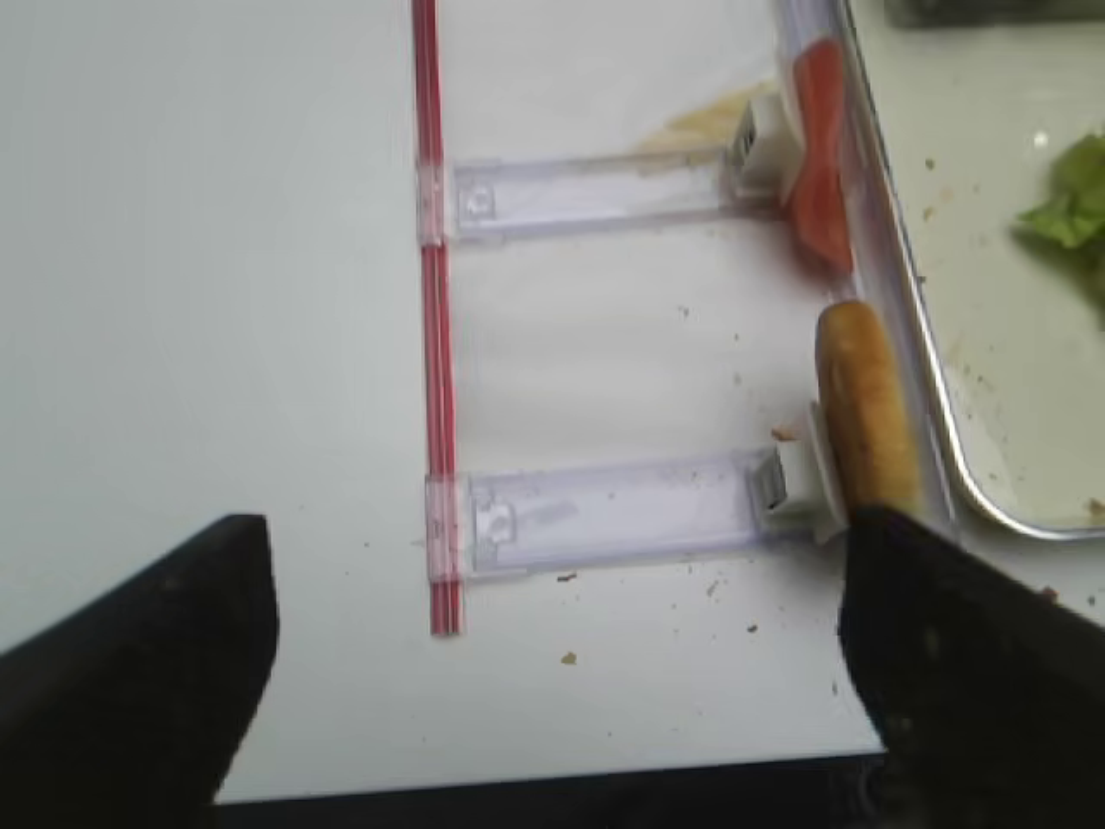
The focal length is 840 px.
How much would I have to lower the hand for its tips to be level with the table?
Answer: about 19.1 cm
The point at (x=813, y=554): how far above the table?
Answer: about 0.0 cm
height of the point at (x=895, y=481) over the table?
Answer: about 8.3 cm
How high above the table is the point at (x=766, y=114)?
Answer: about 4.4 cm
